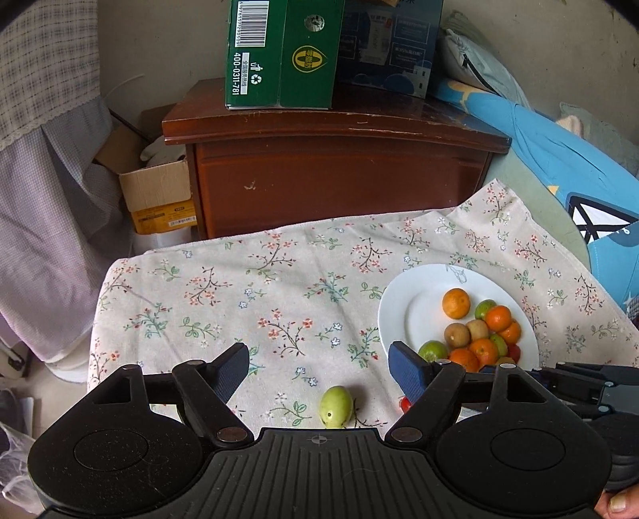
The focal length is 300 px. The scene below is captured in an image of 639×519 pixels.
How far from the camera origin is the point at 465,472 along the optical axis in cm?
4.5

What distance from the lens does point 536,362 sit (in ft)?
0.870

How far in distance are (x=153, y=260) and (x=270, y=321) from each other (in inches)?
6.75

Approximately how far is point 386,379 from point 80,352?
0.588 m

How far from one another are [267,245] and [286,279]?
62 mm

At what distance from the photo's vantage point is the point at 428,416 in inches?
2.63

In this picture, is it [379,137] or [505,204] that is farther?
[505,204]

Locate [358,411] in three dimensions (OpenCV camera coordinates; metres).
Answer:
(0.033, 0.118, 0.238)

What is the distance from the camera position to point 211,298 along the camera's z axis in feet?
1.018

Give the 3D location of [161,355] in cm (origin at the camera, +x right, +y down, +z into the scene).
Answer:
(-15.4, 7.7, 25.2)

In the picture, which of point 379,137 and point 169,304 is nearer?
point 169,304

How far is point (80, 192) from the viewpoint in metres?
0.336

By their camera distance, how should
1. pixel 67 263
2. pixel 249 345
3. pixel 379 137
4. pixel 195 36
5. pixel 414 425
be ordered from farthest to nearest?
pixel 195 36 → pixel 67 263 → pixel 379 137 → pixel 249 345 → pixel 414 425

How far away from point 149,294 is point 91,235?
0.232 m

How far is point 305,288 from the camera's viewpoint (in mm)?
330

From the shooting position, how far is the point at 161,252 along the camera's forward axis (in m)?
0.340

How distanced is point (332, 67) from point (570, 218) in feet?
1.179

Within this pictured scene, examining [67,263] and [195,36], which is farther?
[195,36]

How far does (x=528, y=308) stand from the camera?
1.128 feet

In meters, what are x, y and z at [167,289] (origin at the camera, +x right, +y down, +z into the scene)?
(-0.175, 0.016, 0.311)

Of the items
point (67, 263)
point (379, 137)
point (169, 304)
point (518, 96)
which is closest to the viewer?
point (169, 304)

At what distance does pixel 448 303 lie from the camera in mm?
306

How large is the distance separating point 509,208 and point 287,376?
1.351ft
